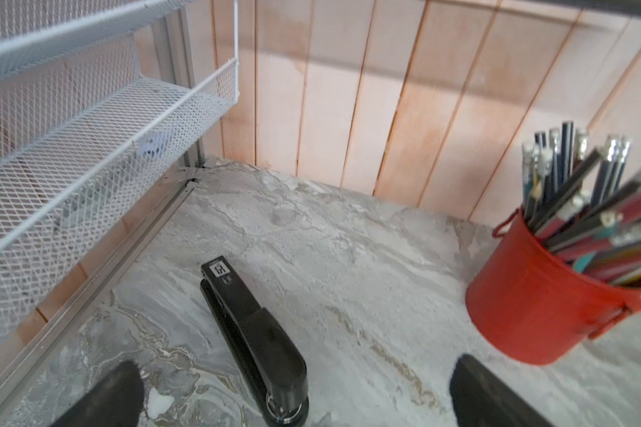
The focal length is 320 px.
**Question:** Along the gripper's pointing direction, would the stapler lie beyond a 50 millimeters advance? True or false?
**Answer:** True.

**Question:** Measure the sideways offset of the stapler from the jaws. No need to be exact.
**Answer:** 29 millimeters to the left or so.

